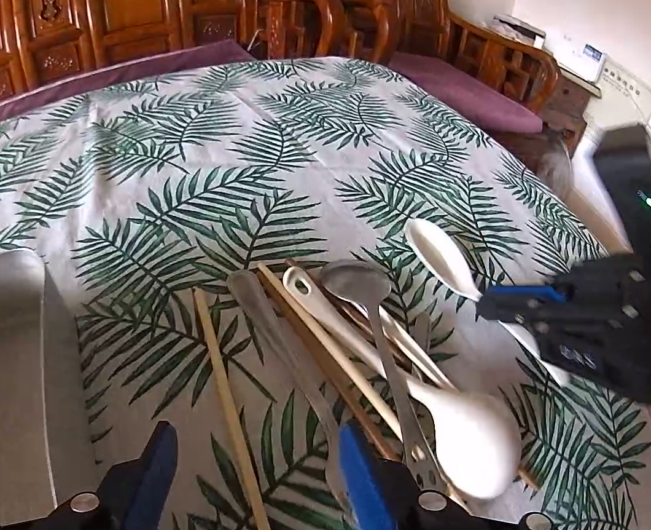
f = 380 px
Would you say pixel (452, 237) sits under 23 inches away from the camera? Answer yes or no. Yes.
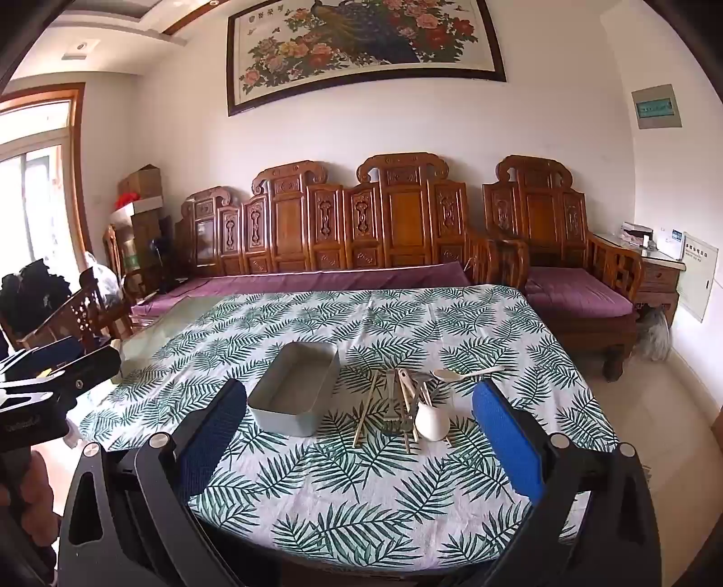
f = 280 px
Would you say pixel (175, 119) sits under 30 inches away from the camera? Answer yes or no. No.
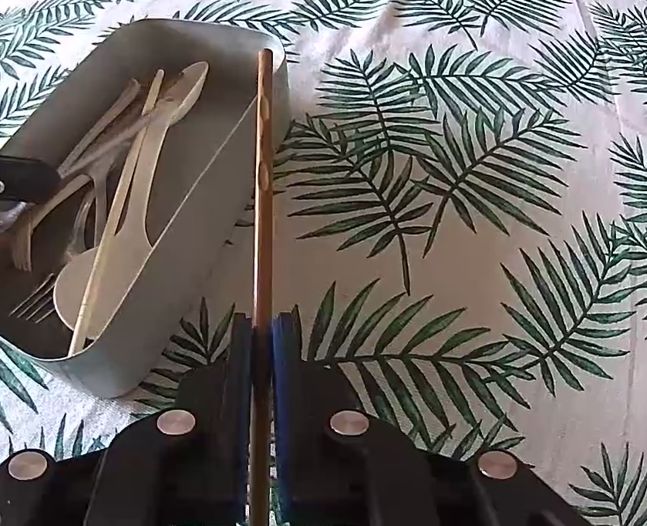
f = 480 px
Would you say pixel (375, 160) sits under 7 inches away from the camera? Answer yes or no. No.
